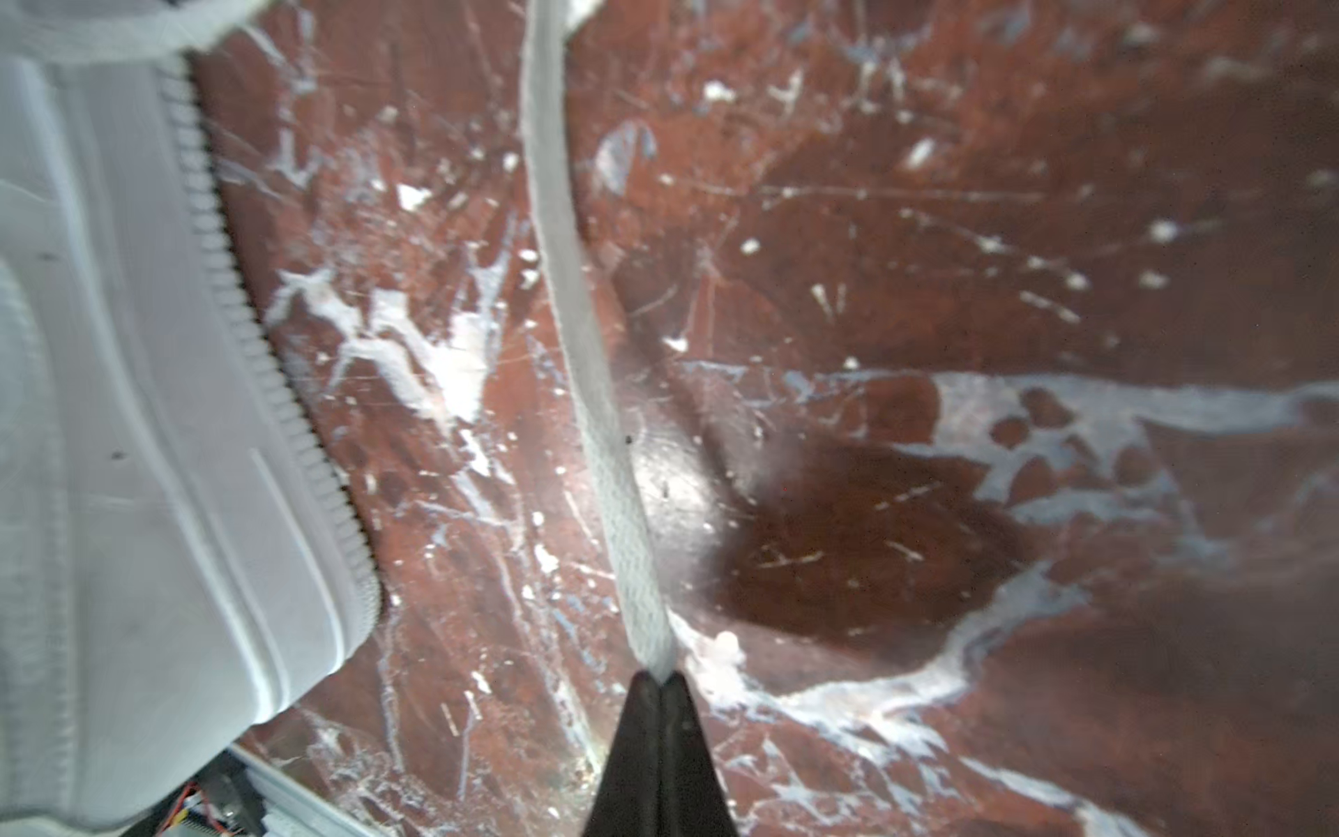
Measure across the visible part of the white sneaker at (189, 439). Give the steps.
True size ≈ 17.2 cm
Endpoints: (189, 81), (189, 774)
Apparent size = 774 - 81 = 693 px
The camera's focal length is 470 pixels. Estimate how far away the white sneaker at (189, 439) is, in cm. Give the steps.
Distance = focal length * true size / apparent size = 470 * 17.2 / 693 = 11.7 cm
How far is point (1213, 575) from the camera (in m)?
0.068
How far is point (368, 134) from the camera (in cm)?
10.3
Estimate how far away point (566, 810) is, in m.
0.168
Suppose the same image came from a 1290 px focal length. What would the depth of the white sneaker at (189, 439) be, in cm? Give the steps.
Distance = focal length * true size / apparent size = 1290 * 17.2 / 693 = 32.0 cm
